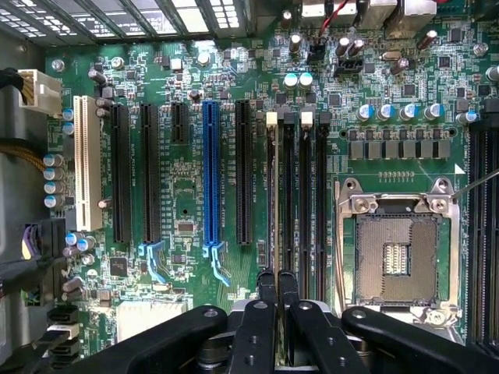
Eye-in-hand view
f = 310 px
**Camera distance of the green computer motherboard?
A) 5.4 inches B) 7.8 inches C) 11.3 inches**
B

